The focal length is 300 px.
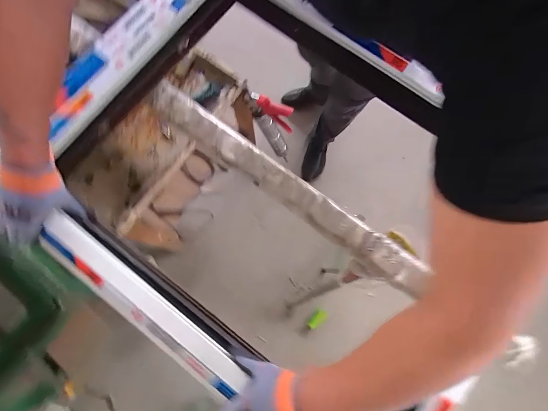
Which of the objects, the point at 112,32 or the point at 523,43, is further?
the point at 112,32

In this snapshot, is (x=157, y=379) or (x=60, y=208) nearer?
(x=60, y=208)

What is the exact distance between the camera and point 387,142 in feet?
3.754

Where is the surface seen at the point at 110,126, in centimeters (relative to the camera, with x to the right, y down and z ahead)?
(-31.4, -15.2, 56.7)

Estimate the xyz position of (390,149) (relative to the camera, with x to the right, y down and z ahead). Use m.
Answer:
(0.447, -0.212, 1.128)

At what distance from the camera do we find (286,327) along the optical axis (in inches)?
46.74

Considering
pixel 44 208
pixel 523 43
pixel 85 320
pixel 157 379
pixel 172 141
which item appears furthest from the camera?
pixel 157 379

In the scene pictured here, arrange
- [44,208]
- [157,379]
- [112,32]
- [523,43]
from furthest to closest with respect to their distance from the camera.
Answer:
[157,379], [112,32], [44,208], [523,43]

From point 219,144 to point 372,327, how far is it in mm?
934

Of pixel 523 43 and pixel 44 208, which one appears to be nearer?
pixel 523 43

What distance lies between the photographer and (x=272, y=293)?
3.946ft

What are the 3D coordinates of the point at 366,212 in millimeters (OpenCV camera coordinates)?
(364, 29, 1165)

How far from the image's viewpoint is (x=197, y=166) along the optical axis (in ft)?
3.734

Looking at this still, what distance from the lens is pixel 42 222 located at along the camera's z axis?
47.5 cm

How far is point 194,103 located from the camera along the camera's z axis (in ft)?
1.954

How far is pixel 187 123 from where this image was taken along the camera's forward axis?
588 millimetres

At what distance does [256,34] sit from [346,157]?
2.066 ft

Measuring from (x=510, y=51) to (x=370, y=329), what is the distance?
107.1 cm

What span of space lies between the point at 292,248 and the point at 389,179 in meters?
0.478

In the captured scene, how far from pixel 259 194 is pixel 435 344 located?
1033 millimetres

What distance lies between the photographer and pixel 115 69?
1.762 ft

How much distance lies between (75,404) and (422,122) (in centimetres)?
155.7

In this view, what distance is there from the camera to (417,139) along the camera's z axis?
1082 millimetres
